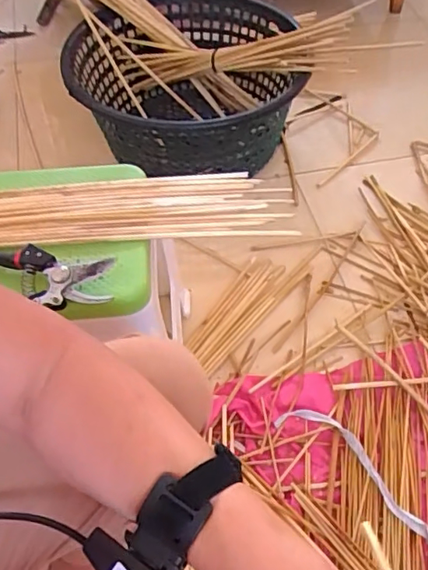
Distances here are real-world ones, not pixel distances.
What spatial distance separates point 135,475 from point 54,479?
0.110 m

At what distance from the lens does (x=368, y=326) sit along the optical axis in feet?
3.125

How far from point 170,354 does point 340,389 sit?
50.3 centimetres

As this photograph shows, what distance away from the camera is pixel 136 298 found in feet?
1.993

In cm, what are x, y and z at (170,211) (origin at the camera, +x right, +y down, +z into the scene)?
(-5.4, -9.0, 68.1)

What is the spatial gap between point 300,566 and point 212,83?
1199mm

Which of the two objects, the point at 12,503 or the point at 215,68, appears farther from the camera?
the point at 215,68

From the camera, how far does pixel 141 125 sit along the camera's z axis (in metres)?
0.996

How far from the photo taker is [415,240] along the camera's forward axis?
1.065 meters

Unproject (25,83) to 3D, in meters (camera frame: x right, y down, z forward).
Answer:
(-0.561, -0.599, 1.689)

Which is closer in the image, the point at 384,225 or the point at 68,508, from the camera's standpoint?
the point at 68,508

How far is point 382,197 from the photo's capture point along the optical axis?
115.9 centimetres

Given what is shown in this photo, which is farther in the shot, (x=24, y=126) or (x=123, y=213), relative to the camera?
(x=24, y=126)

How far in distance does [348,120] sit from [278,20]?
0.302 metres

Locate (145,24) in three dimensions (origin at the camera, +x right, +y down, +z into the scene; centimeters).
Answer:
(-15.3, -58.9, 127.3)

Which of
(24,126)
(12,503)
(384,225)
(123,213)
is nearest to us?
(12,503)

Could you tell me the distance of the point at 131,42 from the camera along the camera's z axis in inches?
50.25

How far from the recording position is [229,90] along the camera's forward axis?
131.2 cm

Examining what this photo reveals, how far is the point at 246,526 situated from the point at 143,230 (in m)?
0.436

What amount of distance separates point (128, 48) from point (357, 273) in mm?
739

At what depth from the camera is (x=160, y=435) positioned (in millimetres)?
317

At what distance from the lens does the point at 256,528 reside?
0.285 meters

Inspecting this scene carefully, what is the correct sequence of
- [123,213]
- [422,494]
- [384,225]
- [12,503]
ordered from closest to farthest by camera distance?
[12,503]
[123,213]
[422,494]
[384,225]
